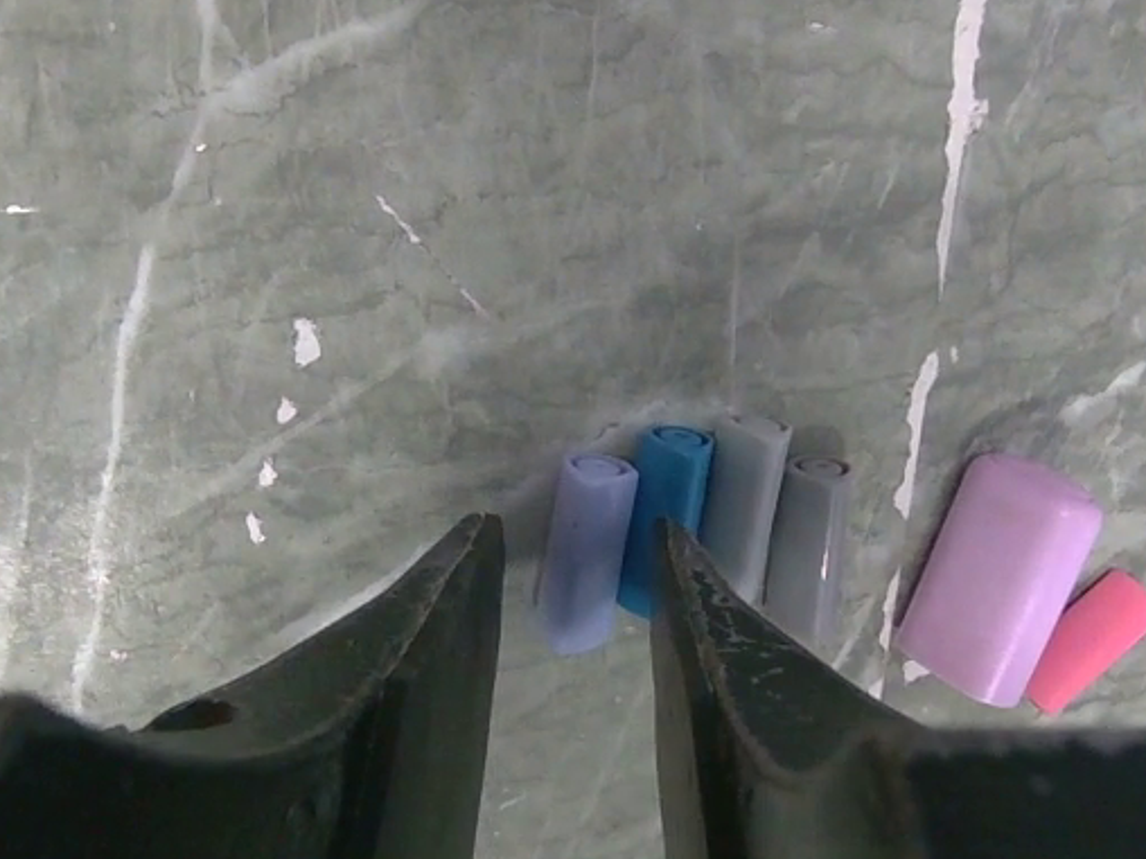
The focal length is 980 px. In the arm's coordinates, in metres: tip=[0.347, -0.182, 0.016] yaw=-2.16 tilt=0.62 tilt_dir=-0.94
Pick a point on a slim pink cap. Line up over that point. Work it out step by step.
Slim pink cap: pixel (1115, 612)
Going straight down, the gripper lands at: (573, 530)
Offset right in the picture ≈ 0.105 m
Offset up in the picture ≈ -0.028 m
Picture right, in the arm's axes = (cos(yaw), sin(yaw)) = (cos(-2.16), sin(-2.16)) = (-0.556, -0.831)
Picture up, in the arm's axes = (-sin(yaw), cos(yaw)) = (0.831, -0.556)
Move = offset right · picture right + offset up · picture up = 0.105 · (-0.556, -0.831) + (-0.028) · (0.831, -0.556) = (-0.082, -0.072) m
Target = tip + move = (0.347, -0.182) + (-0.082, -0.072) = (0.265, -0.254) m
Length of the move = √((-0.082)² + (-0.072)²) = 0.109 m
Lined up before the move (within 0.02 m)? 0.109 ≥ 0.02, so no
